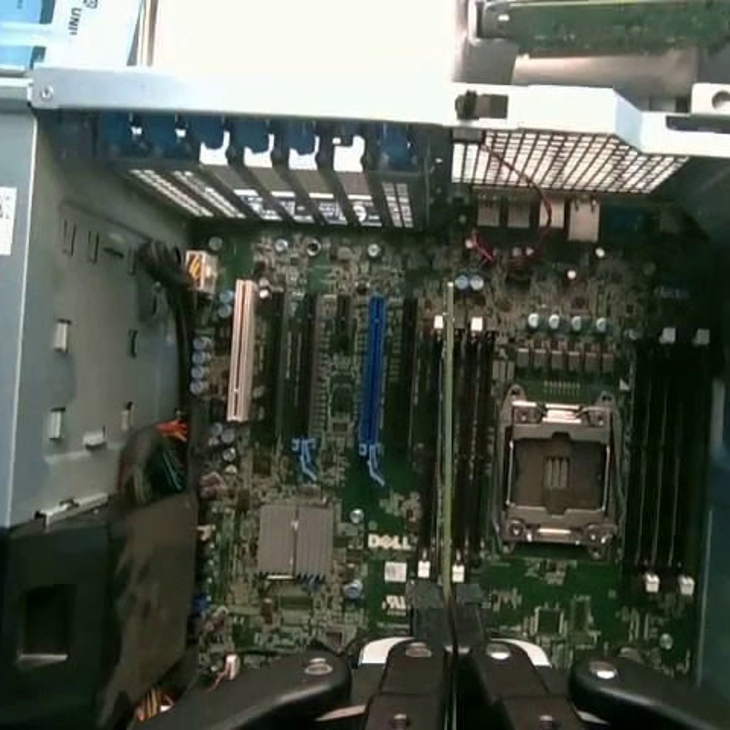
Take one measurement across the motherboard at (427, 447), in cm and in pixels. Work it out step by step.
True size ≈ 31.4 cm
Edges: (200, 452), (707, 442)
Size in the image = √((707 - 200)² + (452 - 442)²) = 507 px
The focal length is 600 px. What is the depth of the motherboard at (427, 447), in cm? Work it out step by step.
Depth = focal length × true size / size in the image = 600 × 31.4 / 507 = 37.2 cm
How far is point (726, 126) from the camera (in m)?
0.238
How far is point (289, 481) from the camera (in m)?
0.375
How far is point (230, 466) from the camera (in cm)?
37.7
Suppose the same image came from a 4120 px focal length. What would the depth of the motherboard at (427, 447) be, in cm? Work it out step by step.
Depth = focal length × true size / size in the image = 4120 × 31.4 / 507 = 255.2 cm
